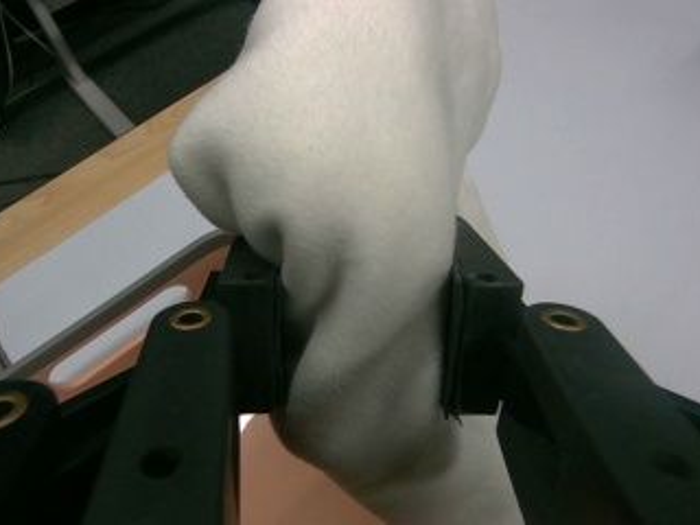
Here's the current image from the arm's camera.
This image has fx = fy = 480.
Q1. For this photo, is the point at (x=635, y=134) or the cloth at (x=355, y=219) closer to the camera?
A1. The cloth at (x=355, y=219), I think.

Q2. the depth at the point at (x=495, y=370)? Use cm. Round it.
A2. It's roughly 9 centimetres from the lens.

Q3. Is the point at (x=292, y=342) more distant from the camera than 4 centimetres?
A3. yes

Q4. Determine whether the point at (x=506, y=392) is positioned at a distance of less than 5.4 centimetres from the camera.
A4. no

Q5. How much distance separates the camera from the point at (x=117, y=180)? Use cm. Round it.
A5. Depth: 42 centimetres.

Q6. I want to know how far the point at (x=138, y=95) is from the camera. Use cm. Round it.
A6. Estimated at 150 centimetres.

